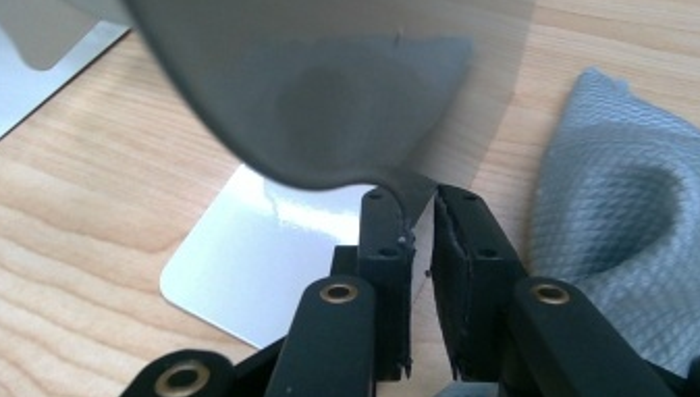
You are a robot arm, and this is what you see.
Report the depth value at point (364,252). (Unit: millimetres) Point (364,252) sits about 79 millimetres away.
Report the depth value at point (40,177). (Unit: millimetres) Point (40,177) sits about 201 millimetres away.
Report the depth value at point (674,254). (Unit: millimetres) Point (674,254) sits about 96 millimetres away.
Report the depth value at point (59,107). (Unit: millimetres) Point (59,107) sits about 223 millimetres away.
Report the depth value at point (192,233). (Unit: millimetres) Point (192,233) sits about 174 millimetres away.
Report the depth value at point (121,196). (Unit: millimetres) Point (121,196) sits about 189 millimetres away.
